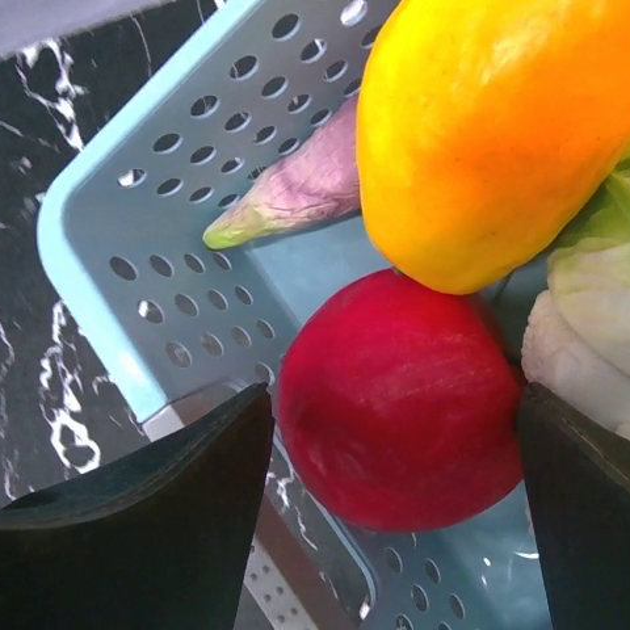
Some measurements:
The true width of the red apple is 60 millimetres.
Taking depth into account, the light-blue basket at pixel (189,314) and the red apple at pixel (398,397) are 73 millimetres apart.
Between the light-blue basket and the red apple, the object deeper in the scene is the light-blue basket.
